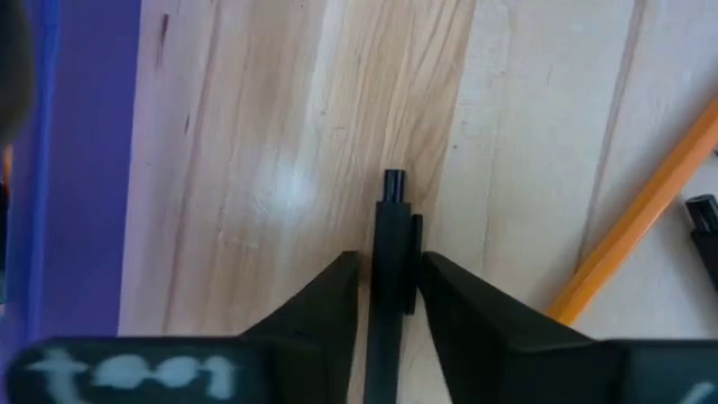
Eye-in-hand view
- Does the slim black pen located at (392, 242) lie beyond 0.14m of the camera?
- No
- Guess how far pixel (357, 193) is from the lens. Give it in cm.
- 9.2cm
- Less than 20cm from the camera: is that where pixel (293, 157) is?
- Yes
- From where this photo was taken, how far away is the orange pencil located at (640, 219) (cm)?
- 8.8cm
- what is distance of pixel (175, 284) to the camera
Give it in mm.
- 99mm
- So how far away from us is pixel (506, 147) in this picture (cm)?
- 9.1cm
